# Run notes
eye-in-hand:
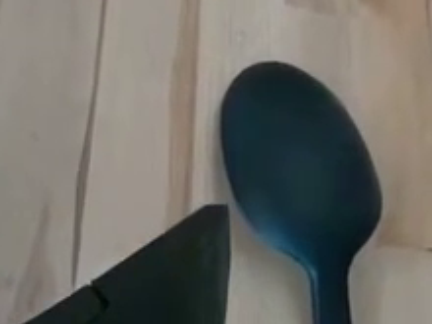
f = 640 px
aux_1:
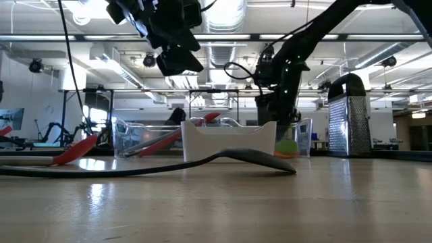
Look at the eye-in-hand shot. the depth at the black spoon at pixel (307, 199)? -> 26.6 centimeters
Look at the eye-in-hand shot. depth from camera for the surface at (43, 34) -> 28.5 centimeters
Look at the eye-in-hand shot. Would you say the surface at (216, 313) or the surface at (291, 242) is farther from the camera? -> the surface at (291, 242)
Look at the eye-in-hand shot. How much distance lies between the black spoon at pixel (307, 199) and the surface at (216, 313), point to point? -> 17.4 centimeters
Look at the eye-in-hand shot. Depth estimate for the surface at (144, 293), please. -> 7.5 centimeters
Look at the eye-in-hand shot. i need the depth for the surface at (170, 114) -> 28.9 centimeters
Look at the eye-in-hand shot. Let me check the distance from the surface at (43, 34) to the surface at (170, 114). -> 6.4 centimeters
